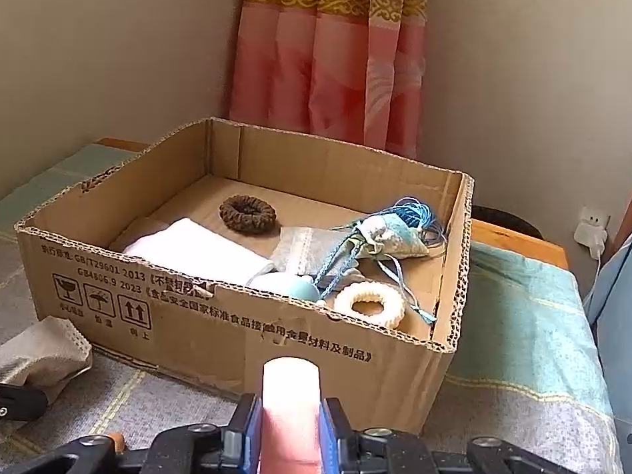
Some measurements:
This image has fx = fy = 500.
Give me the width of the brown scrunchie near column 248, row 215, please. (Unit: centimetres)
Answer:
4.6 cm
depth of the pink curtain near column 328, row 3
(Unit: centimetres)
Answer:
Estimated at 73.0 cm.
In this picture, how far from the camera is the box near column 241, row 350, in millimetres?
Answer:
The camera is 246 mm from the box near column 241, row 350.
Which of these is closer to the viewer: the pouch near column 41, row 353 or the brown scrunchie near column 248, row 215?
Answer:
Should be the pouch.
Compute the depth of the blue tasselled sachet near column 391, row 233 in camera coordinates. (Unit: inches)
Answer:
Maybe 14.2 in.
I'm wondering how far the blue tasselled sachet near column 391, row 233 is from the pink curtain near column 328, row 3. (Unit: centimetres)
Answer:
Estimated: 57.7 cm.
